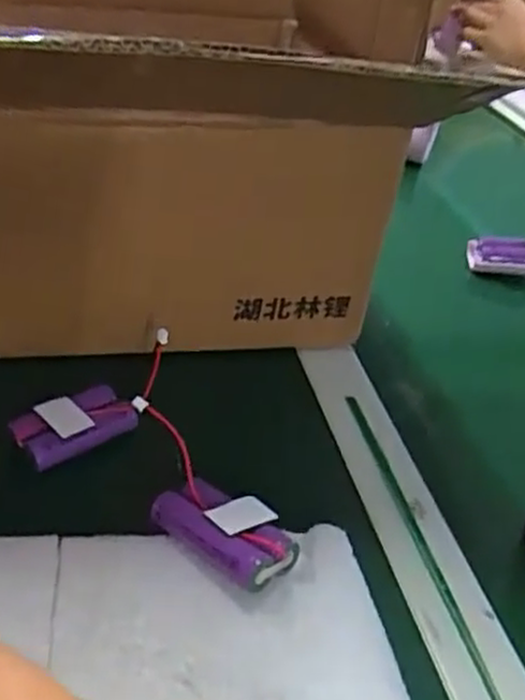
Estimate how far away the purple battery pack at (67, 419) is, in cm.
42.5
